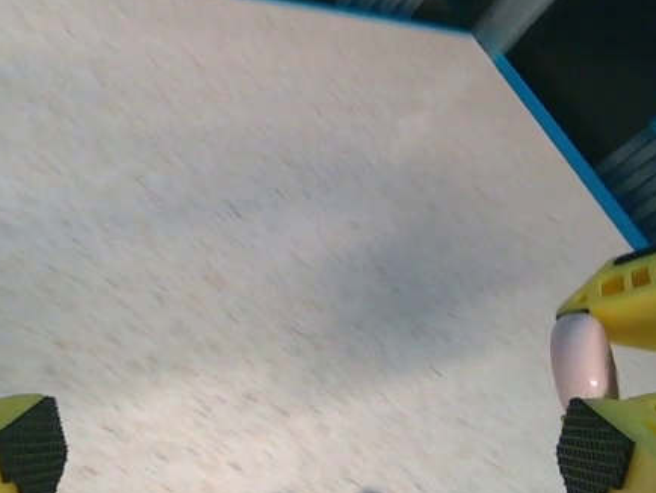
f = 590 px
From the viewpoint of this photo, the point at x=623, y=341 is 0.276m away.
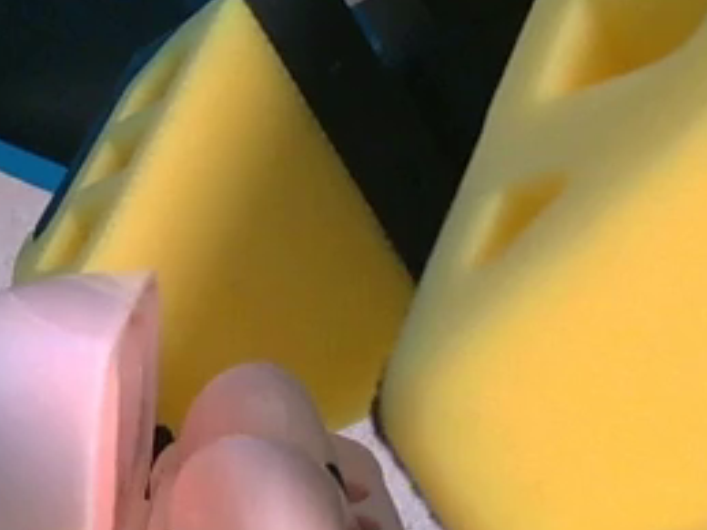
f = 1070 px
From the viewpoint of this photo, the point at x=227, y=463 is 0.068m away.
